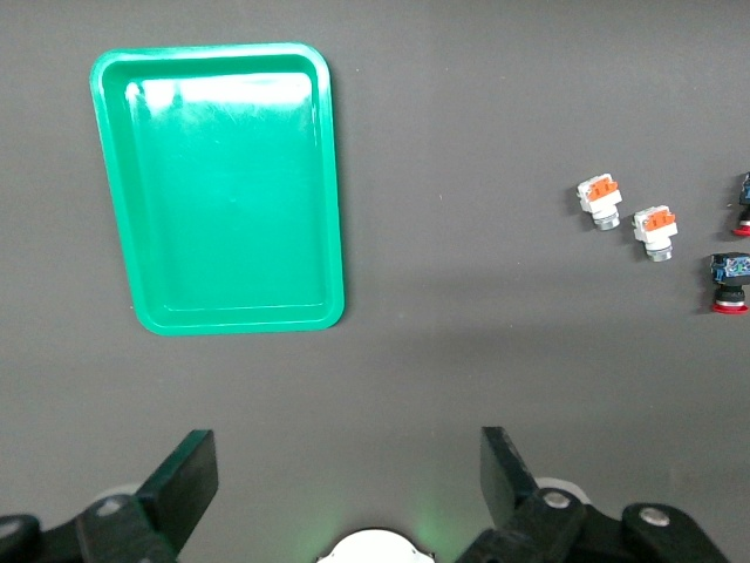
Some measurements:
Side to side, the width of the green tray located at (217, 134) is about 26.0 centimetres.
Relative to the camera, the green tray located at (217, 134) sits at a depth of 53.4 centimetres.
